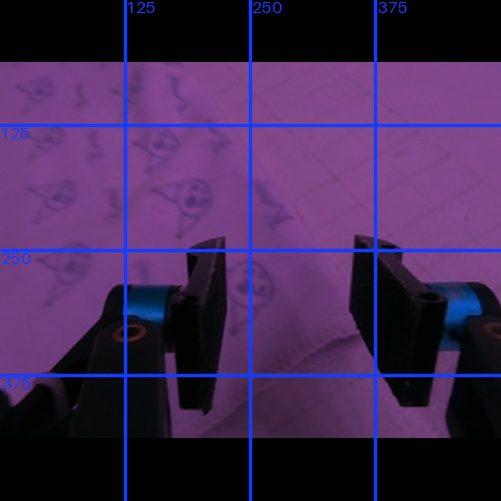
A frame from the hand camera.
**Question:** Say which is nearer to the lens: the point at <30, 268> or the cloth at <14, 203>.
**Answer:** point at <30, 268>

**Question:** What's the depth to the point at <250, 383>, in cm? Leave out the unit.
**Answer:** 13.5

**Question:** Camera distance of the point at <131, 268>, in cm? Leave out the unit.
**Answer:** 17.4

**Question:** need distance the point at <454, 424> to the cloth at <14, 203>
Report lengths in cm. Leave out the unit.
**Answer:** 23.4

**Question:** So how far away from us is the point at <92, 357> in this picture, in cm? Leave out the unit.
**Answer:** 6.2

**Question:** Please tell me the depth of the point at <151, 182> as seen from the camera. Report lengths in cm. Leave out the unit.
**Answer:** 20.0

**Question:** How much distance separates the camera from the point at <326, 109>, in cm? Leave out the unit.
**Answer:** 20.7

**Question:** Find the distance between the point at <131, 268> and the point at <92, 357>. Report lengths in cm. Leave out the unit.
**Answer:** 11.7

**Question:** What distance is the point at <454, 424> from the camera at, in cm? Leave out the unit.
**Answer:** 6.9

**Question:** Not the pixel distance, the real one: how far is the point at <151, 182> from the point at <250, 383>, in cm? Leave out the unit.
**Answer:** 11.9

